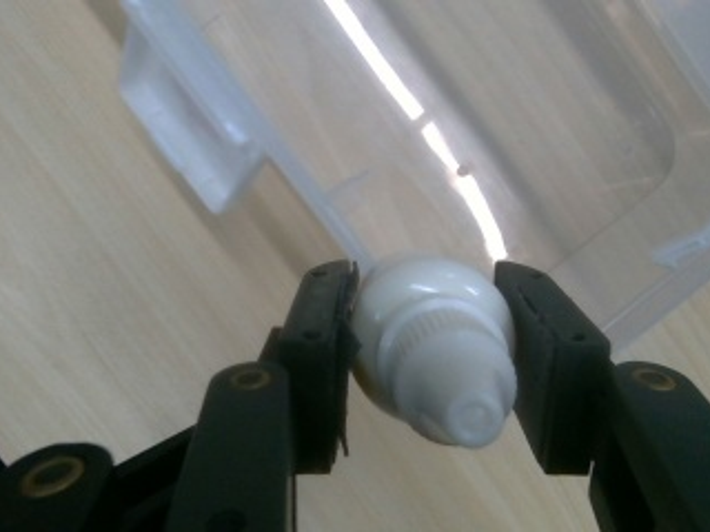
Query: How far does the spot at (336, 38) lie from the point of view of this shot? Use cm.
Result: around 25.4 cm
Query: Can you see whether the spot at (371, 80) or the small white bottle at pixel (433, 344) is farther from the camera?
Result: the spot at (371, 80)
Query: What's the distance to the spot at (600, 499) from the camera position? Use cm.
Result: around 7.0 cm
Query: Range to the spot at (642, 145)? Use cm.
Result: around 25.9 cm
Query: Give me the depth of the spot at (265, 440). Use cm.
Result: around 5.8 cm
